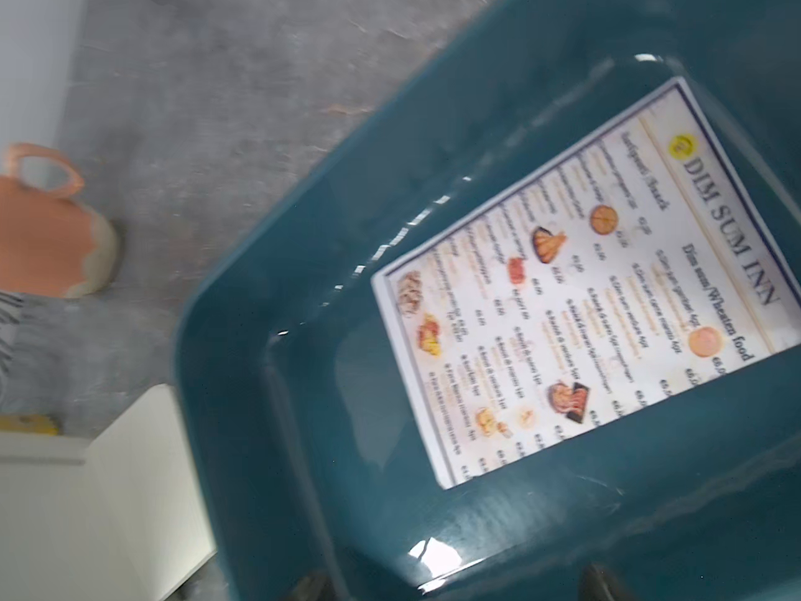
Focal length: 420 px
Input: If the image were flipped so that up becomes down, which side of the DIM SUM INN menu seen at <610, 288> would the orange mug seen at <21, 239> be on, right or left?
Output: Left
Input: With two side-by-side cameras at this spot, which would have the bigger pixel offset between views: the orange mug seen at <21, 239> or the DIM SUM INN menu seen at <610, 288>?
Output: The DIM SUM INN menu
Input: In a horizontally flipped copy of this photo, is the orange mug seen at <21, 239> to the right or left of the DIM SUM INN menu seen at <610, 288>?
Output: Right
